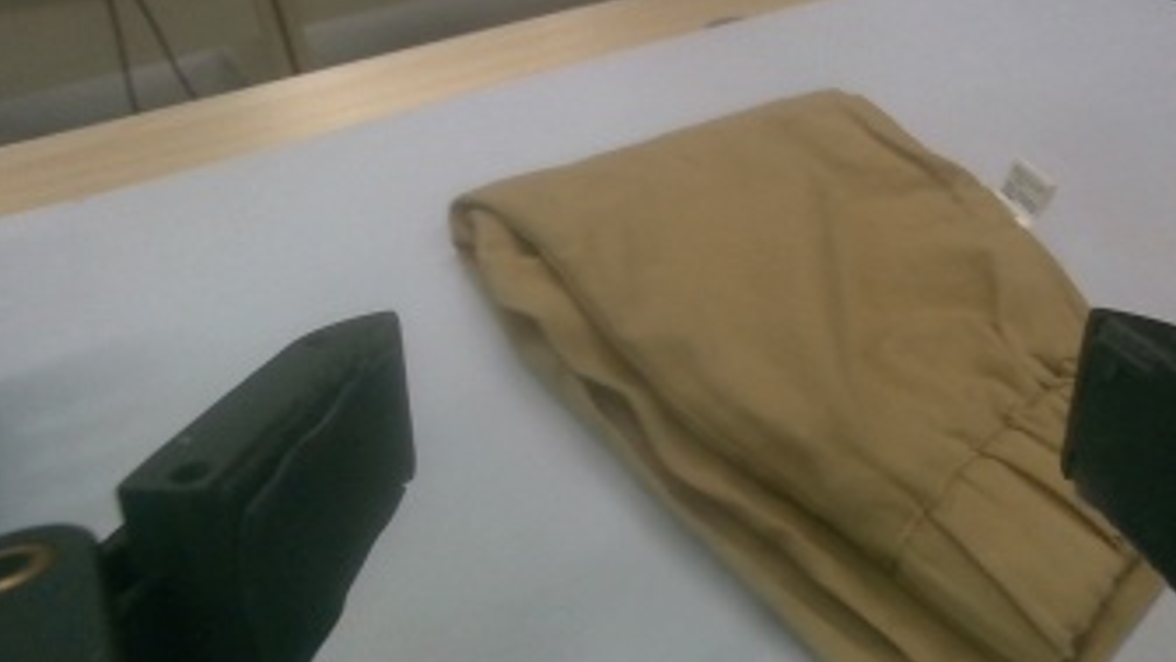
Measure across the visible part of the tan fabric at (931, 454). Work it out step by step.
Real span: about 21.6 cm
Endpoints: (629, 147), (1118, 644)
Span in pixels = sqrt((1118 - 629)^2 + (644 - 147)^2) = 697 px
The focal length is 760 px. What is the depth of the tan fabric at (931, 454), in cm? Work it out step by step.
Depth = focal length * real span / span in pixels = 760 * 21.6 / 697 = 23.6 cm
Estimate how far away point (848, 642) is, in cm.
17.8
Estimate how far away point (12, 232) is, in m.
0.279
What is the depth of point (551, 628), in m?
0.184
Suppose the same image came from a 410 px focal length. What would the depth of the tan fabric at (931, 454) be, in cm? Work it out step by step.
Depth = focal length * real span / span in pixels = 410 * 21.6 / 697 = 12.7 cm
